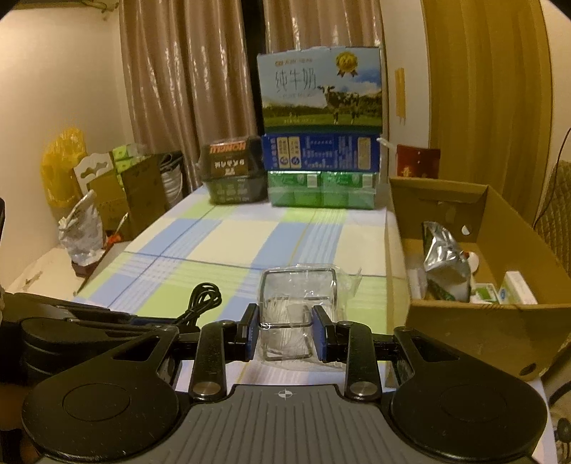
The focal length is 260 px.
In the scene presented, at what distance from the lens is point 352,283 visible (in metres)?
0.406

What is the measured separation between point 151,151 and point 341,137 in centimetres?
175.6

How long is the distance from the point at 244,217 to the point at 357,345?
1.941 ft

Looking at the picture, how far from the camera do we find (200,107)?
1535 millimetres

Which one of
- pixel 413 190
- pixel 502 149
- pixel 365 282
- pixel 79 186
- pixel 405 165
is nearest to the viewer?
pixel 365 282

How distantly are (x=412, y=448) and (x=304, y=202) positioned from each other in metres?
0.631

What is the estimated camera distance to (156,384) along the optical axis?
52 mm

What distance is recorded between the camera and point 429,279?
1.119ft

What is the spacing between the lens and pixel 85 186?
118.7 cm

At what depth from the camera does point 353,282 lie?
0.408m

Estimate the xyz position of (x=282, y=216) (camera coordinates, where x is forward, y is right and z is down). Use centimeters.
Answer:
(63.3, -0.6, -3.6)

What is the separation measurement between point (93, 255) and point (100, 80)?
1384 millimetres

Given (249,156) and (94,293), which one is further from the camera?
(249,156)

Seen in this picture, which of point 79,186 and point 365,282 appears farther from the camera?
point 79,186

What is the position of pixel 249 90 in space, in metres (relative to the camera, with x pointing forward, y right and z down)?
(1.428, -0.209, -0.846)

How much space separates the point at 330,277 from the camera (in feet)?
0.558

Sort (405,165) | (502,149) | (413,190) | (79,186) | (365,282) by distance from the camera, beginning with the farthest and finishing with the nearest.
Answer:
(79,186) → (502,149) → (405,165) → (413,190) → (365,282)

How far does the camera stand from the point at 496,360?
17.9cm

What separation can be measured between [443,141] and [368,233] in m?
0.430

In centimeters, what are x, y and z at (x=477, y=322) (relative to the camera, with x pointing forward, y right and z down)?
(16.8, 15.7, 7.1)

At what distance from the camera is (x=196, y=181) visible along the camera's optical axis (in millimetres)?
1749

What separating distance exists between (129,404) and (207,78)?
1.786 m

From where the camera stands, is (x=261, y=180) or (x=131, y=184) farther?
(x=131, y=184)
